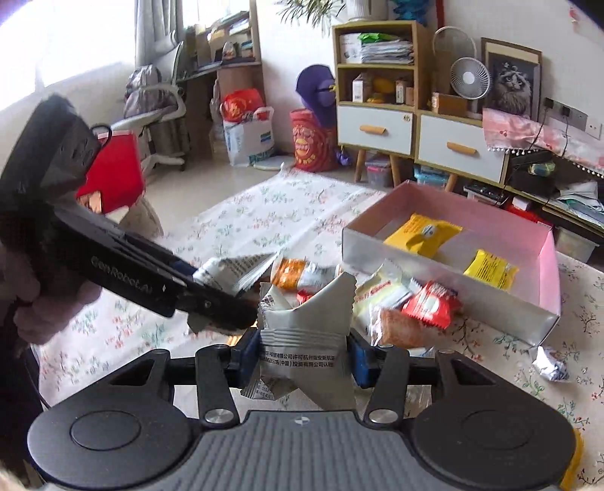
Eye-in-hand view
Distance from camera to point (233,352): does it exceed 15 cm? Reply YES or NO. NO.
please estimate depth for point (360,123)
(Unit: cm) Around 109.6 cm.
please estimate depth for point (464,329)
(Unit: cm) Around 23.8 cm.
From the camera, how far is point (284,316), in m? Around 0.116 m.
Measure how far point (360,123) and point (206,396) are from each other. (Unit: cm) Around 125.6 cm.
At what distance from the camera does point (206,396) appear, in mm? Around 64 mm.
